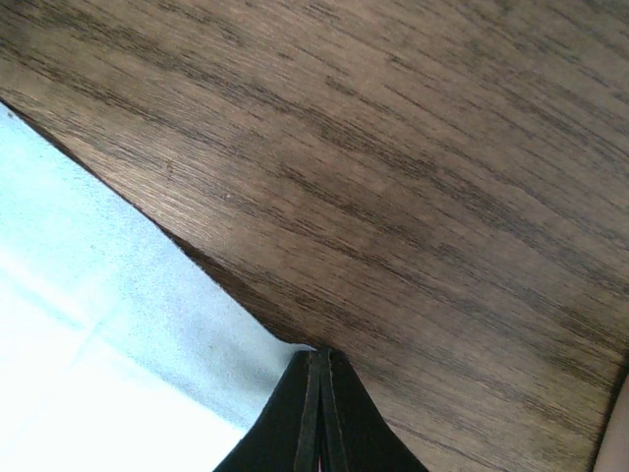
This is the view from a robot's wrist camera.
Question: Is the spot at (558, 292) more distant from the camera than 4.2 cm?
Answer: yes

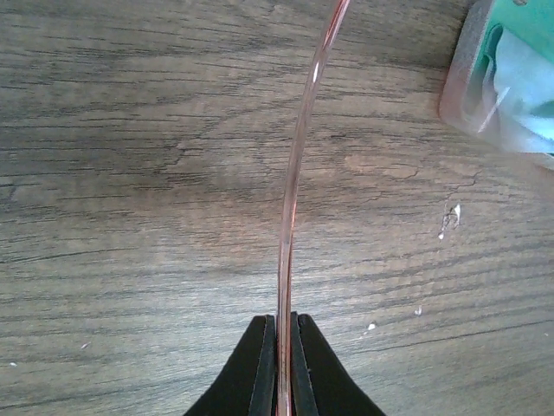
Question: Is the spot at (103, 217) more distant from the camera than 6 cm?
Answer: yes

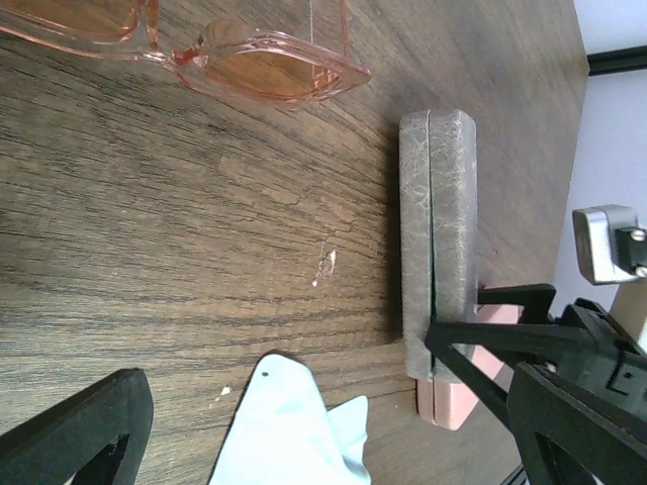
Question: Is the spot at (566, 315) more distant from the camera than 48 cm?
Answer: no

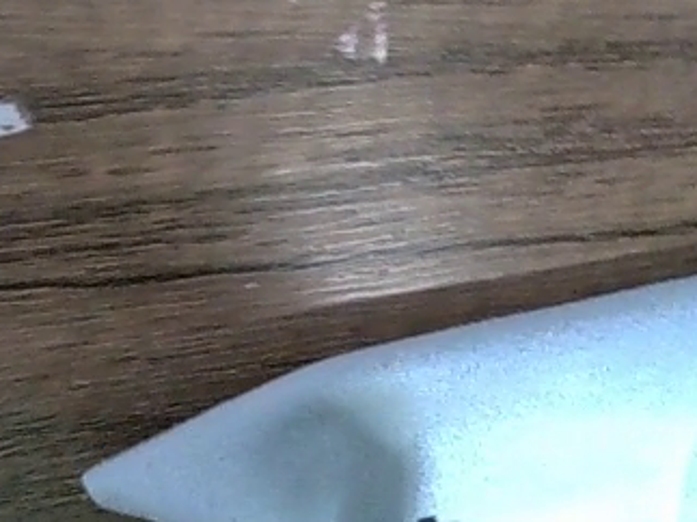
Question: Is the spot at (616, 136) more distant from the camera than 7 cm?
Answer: yes

